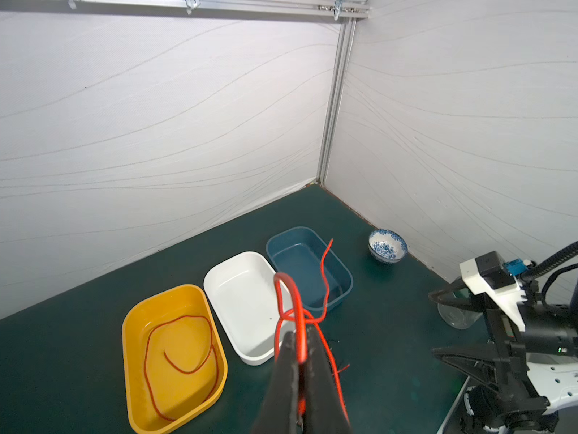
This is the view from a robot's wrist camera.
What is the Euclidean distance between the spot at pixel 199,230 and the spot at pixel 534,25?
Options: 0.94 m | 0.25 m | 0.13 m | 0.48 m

0.94 m

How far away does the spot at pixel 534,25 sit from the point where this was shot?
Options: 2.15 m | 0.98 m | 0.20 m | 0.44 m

0.44 m

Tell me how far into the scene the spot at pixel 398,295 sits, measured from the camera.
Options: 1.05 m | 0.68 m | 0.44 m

0.68 m

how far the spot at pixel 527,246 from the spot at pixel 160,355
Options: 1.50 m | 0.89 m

0.89 m

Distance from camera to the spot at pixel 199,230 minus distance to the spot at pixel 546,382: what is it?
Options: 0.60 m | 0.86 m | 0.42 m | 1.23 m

0.42 m

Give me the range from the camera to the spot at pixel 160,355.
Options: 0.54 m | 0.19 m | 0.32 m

0.54 m

